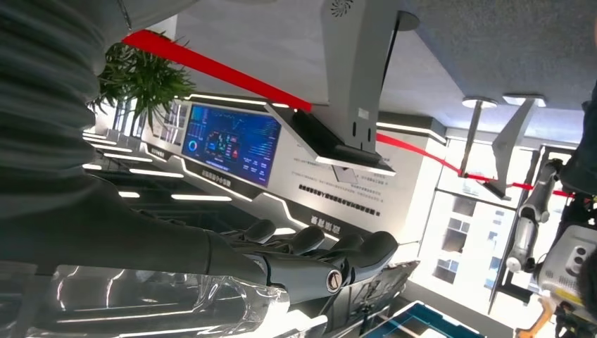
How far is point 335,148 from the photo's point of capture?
3.187 feet

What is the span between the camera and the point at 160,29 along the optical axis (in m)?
2.402

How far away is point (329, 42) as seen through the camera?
3.595ft

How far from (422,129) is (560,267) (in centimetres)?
419.1

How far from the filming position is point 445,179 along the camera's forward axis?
588.3 centimetres

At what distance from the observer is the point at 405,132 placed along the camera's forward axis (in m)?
5.570

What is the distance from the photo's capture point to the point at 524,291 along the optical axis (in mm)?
4761

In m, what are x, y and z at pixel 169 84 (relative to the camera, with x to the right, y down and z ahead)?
(-1.114, -0.761, 2.618)

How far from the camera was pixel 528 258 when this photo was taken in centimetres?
164.0

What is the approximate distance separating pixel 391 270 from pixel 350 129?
94.79 inches

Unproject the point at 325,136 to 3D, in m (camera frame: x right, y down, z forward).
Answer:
(0.093, -0.121, 1.010)

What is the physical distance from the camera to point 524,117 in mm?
3080

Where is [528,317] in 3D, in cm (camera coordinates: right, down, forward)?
(114.5, 71.9, 148.8)

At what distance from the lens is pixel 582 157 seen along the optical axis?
600 millimetres
